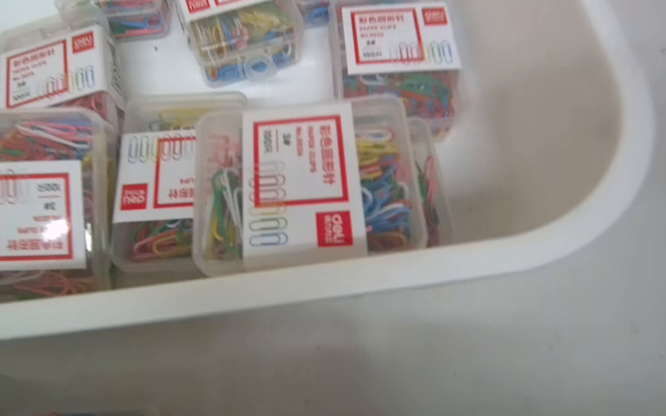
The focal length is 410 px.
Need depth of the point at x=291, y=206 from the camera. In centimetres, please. 12 cm.
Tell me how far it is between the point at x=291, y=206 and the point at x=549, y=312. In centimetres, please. 11 cm.
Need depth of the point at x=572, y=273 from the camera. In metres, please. 0.17 m.
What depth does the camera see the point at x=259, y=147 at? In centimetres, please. 13 cm.
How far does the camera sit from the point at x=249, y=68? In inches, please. 7 in.
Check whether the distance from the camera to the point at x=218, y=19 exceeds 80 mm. Yes.
